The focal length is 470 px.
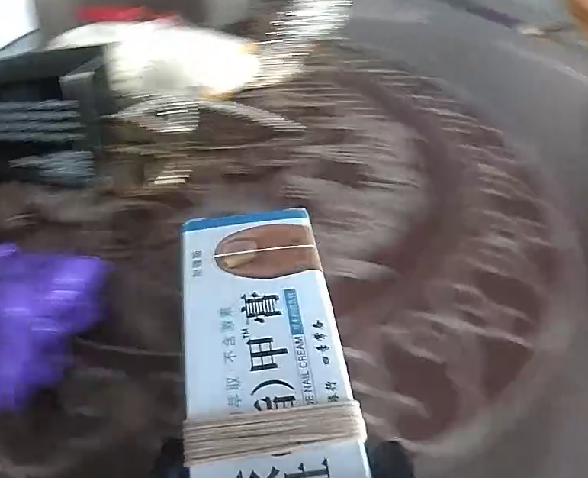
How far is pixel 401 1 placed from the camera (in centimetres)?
47.7

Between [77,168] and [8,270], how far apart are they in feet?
0.231

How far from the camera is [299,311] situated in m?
0.130

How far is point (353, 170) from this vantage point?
0.758 ft

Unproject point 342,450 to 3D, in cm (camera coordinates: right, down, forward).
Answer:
(1.2, 4.9, 10.1)

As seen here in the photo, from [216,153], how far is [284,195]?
0.047 meters

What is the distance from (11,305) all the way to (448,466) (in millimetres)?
153

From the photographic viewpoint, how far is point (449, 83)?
32.2 cm

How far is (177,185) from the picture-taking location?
0.216 metres

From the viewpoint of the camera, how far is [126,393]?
0.141 metres

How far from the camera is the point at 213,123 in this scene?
0.254 m

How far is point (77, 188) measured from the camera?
211 mm

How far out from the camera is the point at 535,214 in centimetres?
22.4

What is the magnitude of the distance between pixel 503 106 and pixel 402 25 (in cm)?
15.3

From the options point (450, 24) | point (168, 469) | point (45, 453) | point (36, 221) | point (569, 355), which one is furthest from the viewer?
point (450, 24)

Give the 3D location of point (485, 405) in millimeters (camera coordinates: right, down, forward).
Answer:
(67, 55, 147)

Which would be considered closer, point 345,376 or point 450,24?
point 345,376

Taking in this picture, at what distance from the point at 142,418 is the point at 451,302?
12.3cm

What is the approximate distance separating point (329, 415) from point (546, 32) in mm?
2553

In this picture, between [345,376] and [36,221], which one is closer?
[345,376]

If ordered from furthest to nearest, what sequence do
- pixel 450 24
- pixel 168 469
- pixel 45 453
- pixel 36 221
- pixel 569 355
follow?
pixel 450 24 → pixel 36 221 → pixel 569 355 → pixel 45 453 → pixel 168 469

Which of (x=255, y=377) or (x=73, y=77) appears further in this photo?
(x=73, y=77)

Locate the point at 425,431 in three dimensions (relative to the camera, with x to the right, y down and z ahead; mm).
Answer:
(43, 61, 139)
